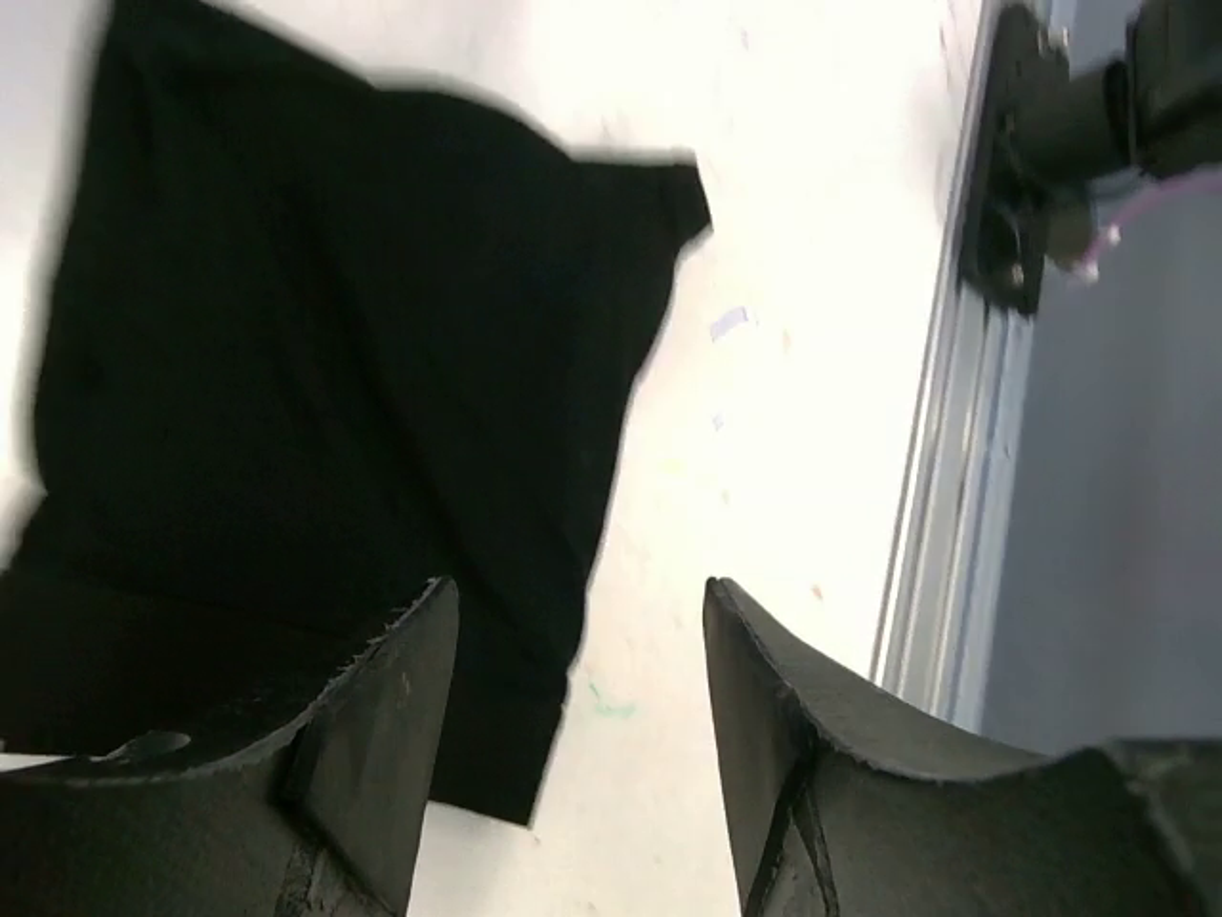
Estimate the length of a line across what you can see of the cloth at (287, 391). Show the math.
Actual size: about 16.8 cm
Edges: (48, 320), (610, 488)
Size in pixels = sqrt((610 - 48)^2 + (488 - 320)^2) = 587 px
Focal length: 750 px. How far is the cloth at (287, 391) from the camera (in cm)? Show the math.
Distance = focal length * actual size / size in pixels = 750 * 16.8 / 587 = 21.5 cm
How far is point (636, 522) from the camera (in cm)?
28.9
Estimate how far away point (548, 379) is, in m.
0.258
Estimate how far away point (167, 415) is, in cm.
19.7
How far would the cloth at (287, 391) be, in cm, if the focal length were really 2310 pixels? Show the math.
Distance = focal length * actual size / size in pixels = 2310 * 16.8 / 587 = 66.1 cm
